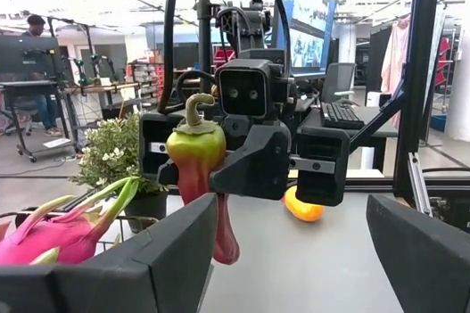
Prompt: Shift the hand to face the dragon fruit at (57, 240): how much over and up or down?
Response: 8.5 in to the left; 4.7 in down.

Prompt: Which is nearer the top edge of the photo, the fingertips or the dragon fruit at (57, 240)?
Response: The fingertips.

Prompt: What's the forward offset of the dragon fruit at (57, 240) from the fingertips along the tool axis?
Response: 5.4 in.

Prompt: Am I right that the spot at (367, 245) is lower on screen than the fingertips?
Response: Yes.

